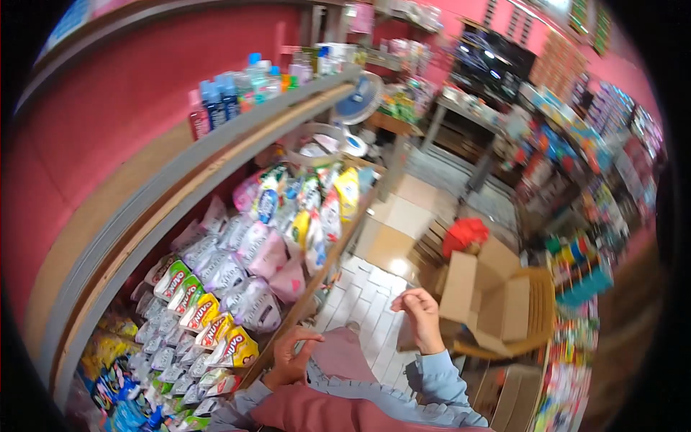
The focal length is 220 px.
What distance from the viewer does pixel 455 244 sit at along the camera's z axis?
52.48 inches

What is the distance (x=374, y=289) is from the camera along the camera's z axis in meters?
1.512

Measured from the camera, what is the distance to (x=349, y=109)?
1.228 m

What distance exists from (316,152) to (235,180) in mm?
375

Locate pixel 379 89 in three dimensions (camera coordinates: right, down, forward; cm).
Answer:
(26.6, -77.3, 117.8)

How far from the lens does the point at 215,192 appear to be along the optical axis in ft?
2.051

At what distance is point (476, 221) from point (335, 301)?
3.754ft

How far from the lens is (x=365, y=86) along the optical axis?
1.099 m

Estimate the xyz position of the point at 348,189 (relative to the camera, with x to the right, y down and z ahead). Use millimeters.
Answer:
(42, -94, 792)

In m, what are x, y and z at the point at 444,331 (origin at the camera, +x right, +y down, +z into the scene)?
(0.501, 0.537, 0.831)

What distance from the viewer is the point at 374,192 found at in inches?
39.73

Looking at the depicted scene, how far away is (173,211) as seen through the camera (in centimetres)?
30.8

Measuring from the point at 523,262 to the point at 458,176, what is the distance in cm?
144.7

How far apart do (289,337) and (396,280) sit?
4.780 ft

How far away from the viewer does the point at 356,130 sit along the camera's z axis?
5.815 ft

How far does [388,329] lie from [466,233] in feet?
2.751

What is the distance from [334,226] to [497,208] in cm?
211.1

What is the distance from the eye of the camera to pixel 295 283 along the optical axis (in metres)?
0.598
